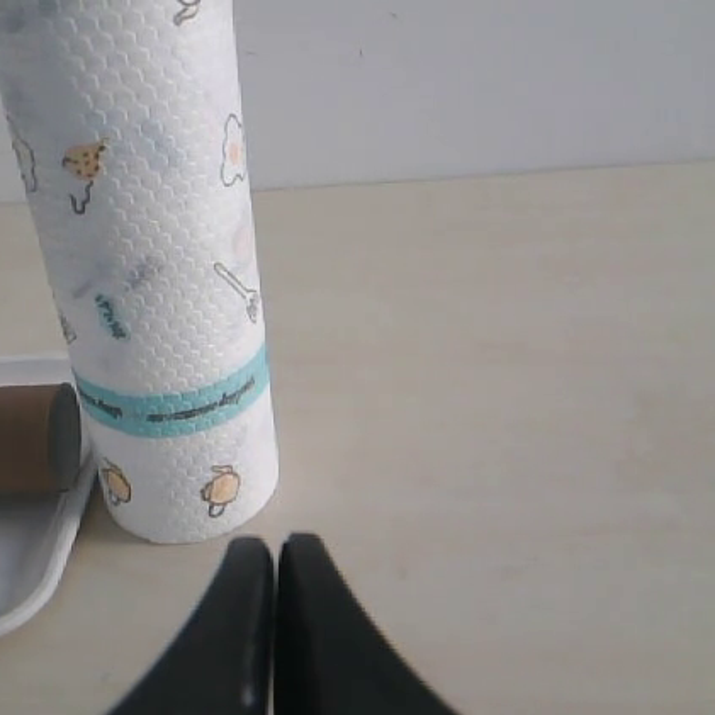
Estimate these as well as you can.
[request] gripper moves left: farther from the paper towel roll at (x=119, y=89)?
[reply] no
[request] In this image, which way should the gripper move vertically to get closer to the paper towel roll? Answer up or down.
[reply] up
